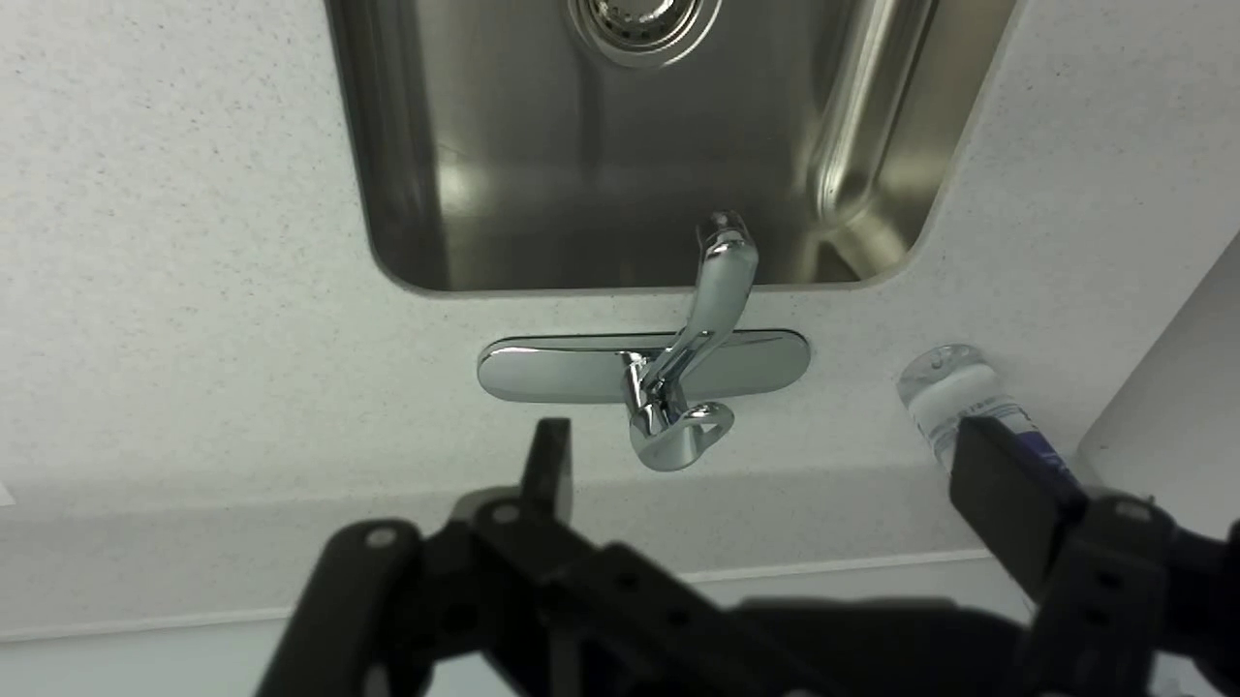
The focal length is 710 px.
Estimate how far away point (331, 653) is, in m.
0.09
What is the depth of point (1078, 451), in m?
0.70
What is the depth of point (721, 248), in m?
0.31
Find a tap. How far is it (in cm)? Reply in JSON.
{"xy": [678, 429], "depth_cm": 44.9}
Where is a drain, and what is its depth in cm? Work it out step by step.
Pixel: (643, 32)
Opposite edges: (579, 33), (705, 33)
Apparent size = 705 - 579 = 126 px
True size ≈ 9.7 cm
Depth = focal length · true size / apparent size = 710 · 9.7 / 126 = 54.7 cm
